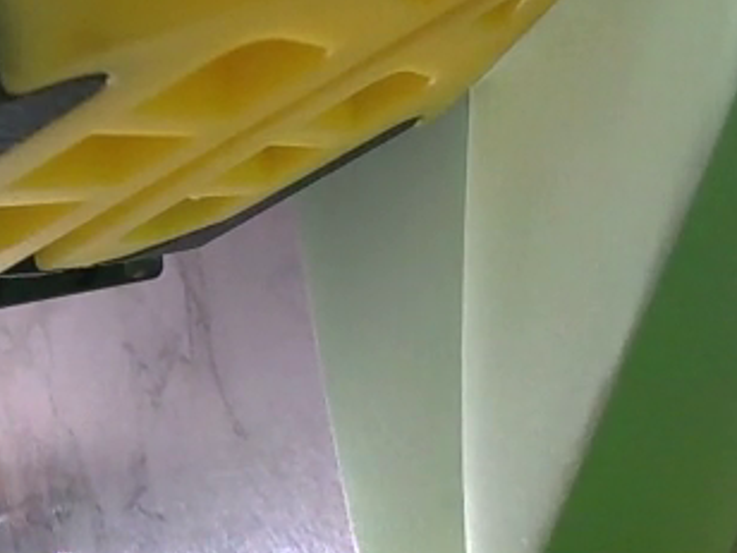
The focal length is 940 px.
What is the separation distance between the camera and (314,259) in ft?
0.433

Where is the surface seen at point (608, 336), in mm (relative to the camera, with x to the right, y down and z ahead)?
(20, 5, 78)

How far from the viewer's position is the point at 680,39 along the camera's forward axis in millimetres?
69

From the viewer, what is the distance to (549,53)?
0.256ft

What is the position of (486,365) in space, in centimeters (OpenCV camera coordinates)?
(1.1, 0.8, 8.8)

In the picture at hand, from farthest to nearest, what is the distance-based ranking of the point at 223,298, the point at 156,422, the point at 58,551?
the point at 58,551
the point at 156,422
the point at 223,298

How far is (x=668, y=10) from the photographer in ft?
0.226

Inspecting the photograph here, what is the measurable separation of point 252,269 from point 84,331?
8.0 centimetres

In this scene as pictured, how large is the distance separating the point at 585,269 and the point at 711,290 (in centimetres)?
1.1

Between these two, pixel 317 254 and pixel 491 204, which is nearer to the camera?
pixel 491 204

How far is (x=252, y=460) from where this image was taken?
0.147 metres

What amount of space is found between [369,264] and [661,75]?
2.23 inches

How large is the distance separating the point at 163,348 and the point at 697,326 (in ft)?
0.395

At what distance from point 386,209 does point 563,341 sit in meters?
0.042

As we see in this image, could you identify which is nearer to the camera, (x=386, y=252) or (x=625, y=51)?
(x=625, y=51)

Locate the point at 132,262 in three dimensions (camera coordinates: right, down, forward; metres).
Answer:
(-0.025, -0.001, 0.104)

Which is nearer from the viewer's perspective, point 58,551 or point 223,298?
point 223,298

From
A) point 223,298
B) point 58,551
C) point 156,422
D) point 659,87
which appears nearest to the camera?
point 659,87

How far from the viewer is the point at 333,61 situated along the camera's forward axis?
0.211 feet

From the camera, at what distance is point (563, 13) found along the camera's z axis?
0.248 feet

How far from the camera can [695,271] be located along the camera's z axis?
74mm

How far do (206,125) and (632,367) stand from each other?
39 millimetres

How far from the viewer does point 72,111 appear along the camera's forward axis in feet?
0.176
